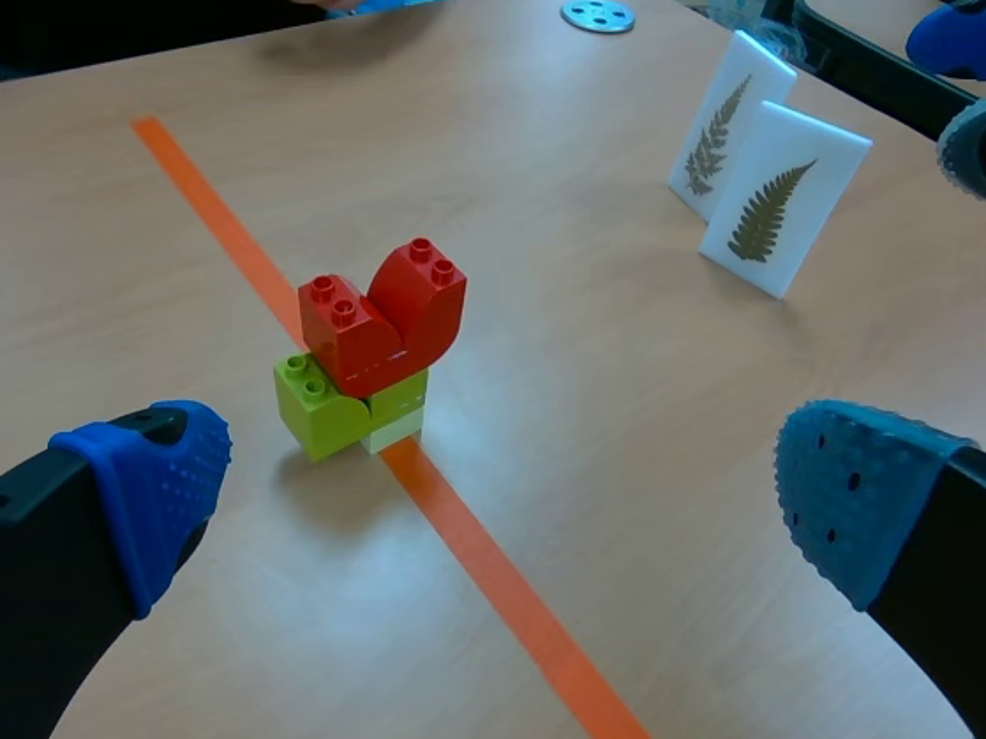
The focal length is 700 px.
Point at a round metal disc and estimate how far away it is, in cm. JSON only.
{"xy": [593, 14], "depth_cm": 64.4}
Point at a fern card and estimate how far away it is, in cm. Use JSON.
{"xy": [798, 161], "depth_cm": 38.4}
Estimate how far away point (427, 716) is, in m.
0.269
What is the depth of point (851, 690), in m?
0.290
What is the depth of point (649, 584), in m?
0.310
